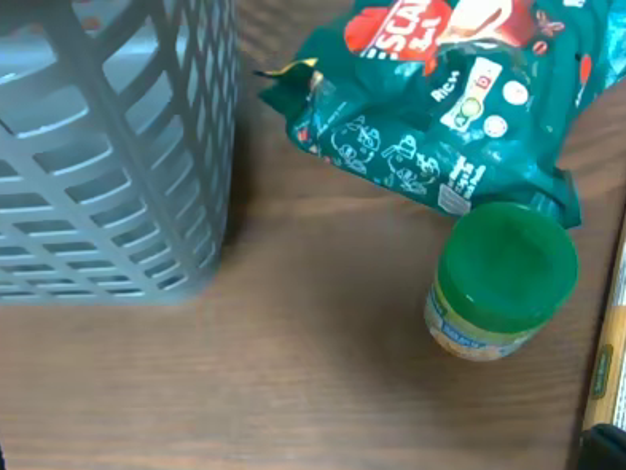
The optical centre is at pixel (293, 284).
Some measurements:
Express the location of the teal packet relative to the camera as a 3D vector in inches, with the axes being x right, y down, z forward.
(3.4, -4.7, 12.5)
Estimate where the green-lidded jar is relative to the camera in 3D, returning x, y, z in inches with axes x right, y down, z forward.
(4.1, -0.1, 10.0)
